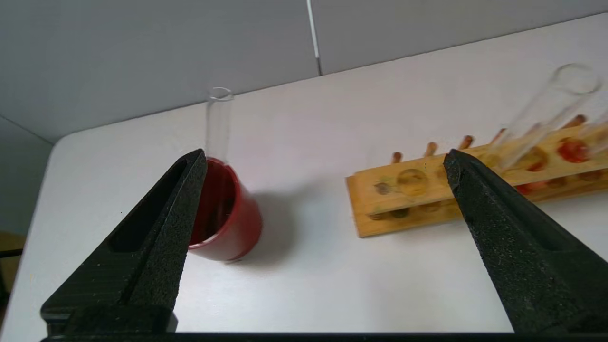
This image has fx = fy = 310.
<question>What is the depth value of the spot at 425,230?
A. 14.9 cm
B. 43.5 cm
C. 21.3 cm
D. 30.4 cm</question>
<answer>D</answer>
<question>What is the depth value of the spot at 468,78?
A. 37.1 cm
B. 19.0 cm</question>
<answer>A</answer>
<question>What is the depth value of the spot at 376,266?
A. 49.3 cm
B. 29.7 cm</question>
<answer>B</answer>
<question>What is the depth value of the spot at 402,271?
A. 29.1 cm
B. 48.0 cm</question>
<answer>A</answer>
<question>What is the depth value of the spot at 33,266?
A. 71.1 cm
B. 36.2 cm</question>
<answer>B</answer>
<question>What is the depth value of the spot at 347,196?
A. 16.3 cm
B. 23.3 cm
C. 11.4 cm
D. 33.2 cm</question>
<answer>D</answer>
